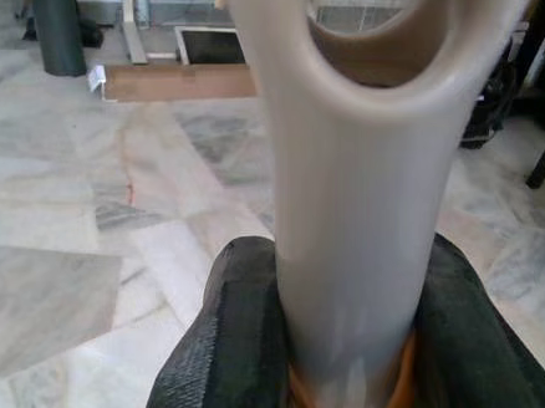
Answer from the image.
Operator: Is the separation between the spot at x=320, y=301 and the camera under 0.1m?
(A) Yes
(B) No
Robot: A
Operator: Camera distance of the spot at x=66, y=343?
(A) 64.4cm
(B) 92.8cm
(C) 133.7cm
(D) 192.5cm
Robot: B
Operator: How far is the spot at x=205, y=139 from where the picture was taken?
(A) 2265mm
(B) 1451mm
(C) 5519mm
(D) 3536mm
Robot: B
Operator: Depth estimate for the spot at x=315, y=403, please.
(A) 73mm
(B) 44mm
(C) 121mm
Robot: A
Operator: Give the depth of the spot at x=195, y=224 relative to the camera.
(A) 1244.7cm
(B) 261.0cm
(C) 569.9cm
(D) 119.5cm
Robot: D
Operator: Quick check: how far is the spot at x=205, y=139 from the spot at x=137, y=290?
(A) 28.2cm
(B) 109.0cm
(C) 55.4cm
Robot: C
